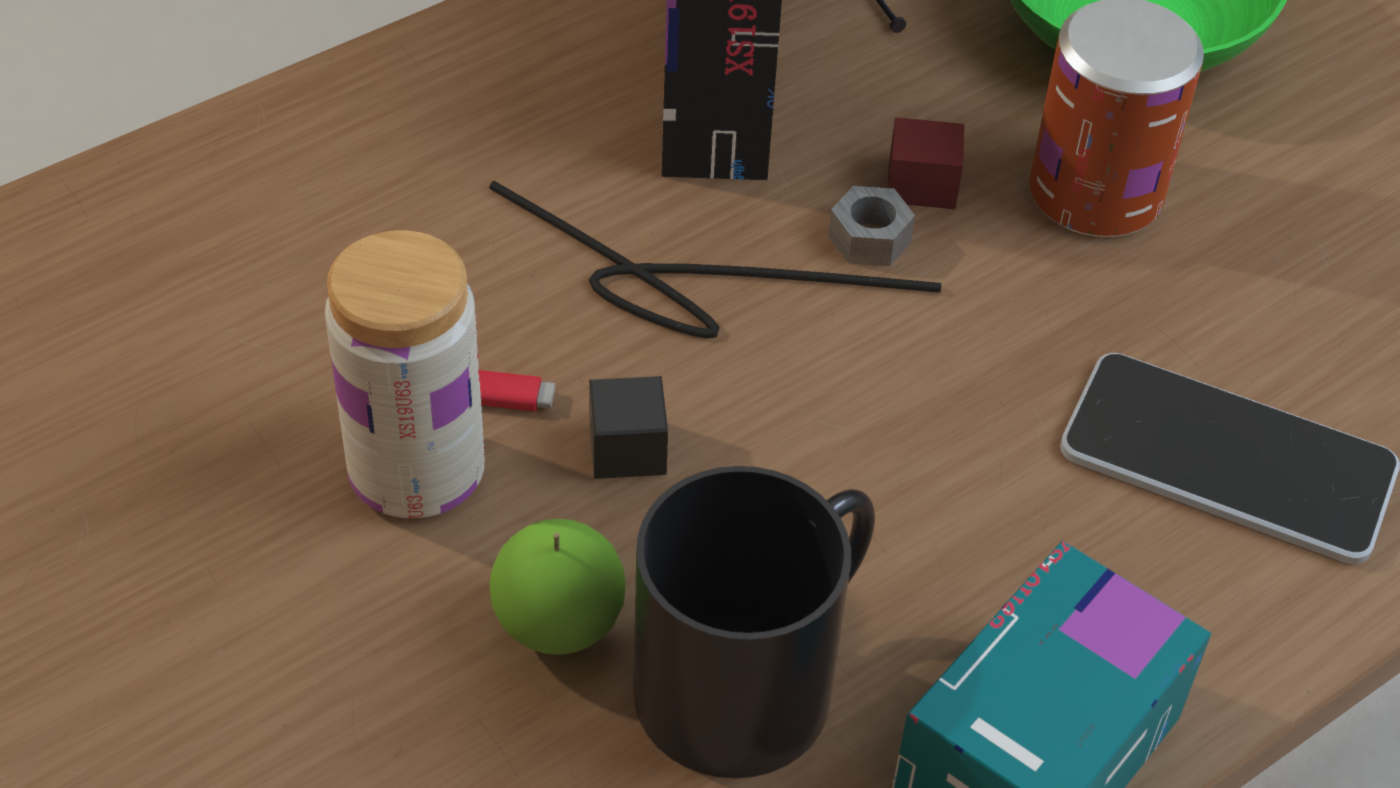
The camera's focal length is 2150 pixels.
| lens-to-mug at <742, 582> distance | 0.97 m |
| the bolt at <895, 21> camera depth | 1.26 m |
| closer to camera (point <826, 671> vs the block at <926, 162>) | Point <826, 671> |
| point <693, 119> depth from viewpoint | 1.15 m |
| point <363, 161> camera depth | 1.18 m |
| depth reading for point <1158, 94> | 1.08 m |
